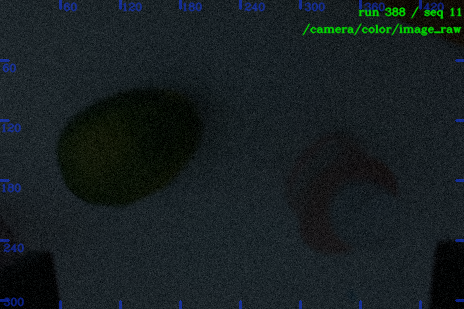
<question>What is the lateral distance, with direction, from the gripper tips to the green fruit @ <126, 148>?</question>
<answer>Left by 0.057 m</answer>
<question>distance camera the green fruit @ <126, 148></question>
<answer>0.247 m</answer>
